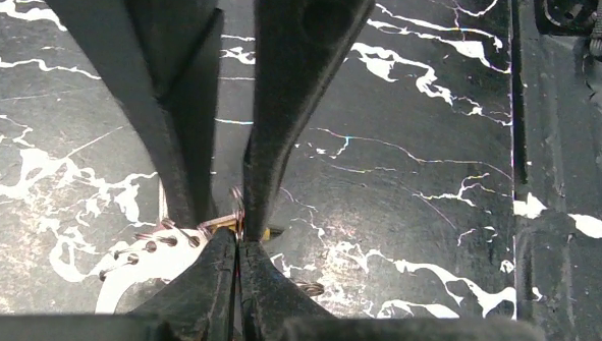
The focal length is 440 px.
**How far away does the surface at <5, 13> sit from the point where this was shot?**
9.4 inches

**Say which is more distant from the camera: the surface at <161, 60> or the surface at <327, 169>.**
the surface at <327, 169>

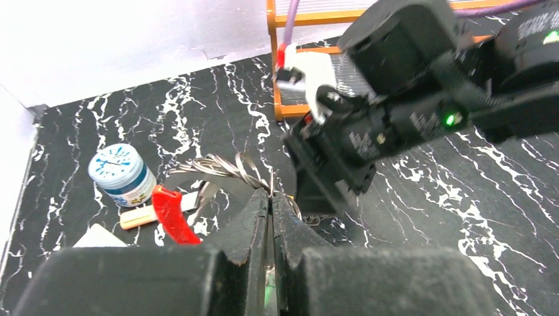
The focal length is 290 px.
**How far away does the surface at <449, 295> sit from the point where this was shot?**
1.2 inches

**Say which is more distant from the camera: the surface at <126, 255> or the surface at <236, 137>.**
the surface at <236, 137>

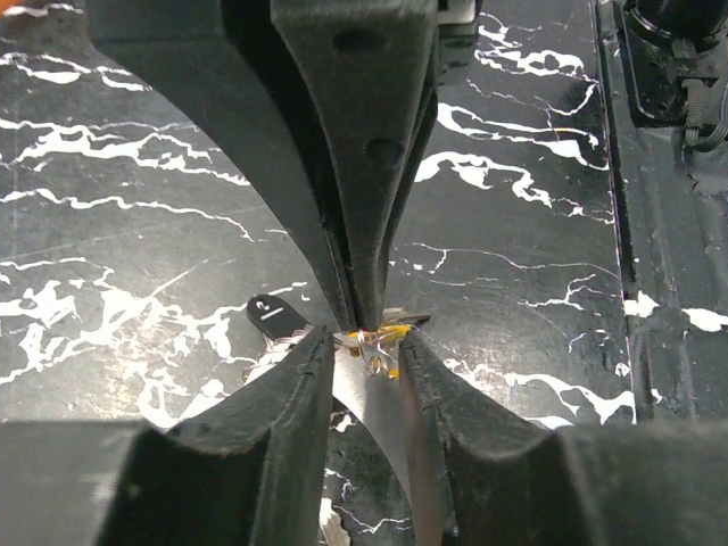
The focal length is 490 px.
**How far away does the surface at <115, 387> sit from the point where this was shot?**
8.4 inches

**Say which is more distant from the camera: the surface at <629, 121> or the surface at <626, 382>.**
the surface at <629, 121>

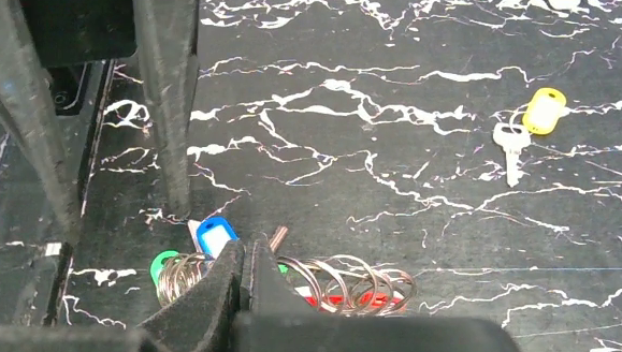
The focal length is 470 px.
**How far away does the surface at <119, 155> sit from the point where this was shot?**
13.3 inches

